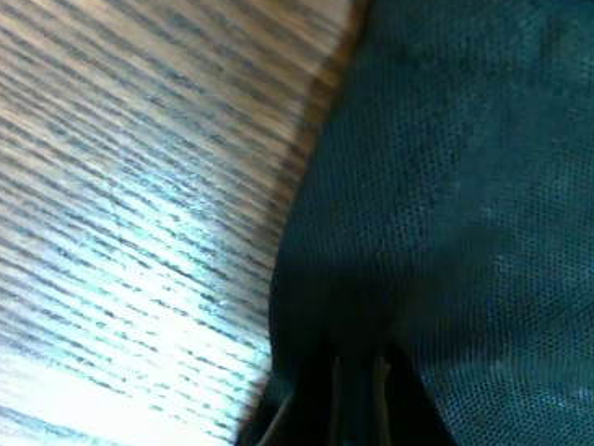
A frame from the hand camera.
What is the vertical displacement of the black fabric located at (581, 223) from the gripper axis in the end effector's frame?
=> Up by 2.6 cm
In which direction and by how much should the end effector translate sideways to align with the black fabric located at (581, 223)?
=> Right by 4.0 cm
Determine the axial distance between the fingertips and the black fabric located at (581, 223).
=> 0.8 cm
